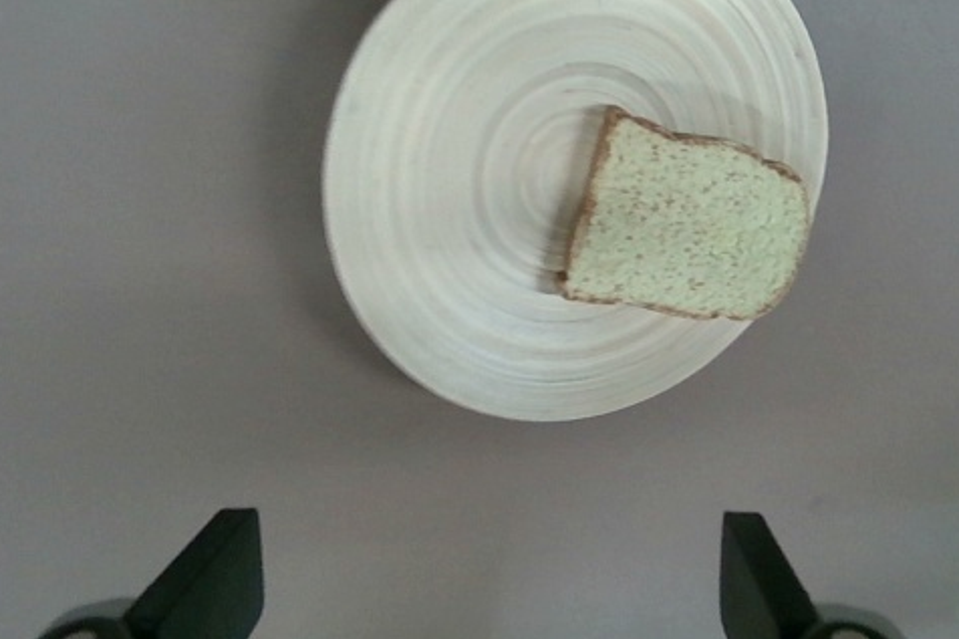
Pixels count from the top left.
Is the plate at <577, 7> currently to the left of your hand?
no
Looking at the frame, which way is the plate at <577, 7> from the bread slice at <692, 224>, up or down?
up
left or right: the bread slice position relative to gripper in the image?
right
